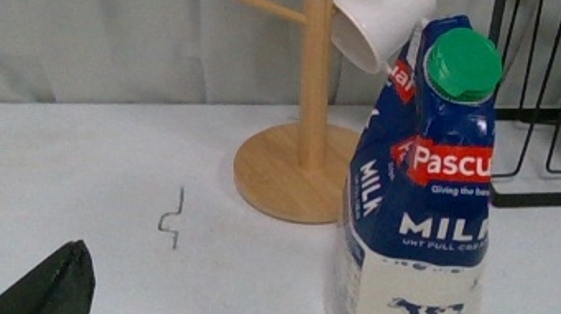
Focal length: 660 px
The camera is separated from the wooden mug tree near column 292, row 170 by 53 centimetres.
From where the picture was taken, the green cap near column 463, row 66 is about 27 centimetres away.
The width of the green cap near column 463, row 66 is 3 centimetres.
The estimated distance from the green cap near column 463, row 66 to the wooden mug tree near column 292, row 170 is 27 centimetres.
